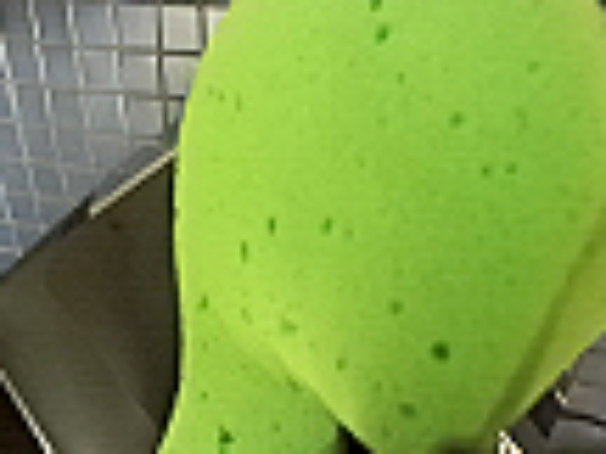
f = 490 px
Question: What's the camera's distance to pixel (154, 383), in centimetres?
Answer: About 35.8 cm

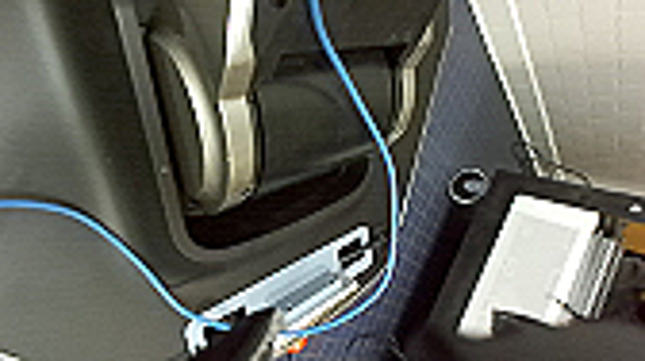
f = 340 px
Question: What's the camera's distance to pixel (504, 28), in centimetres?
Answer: About 112.9 cm

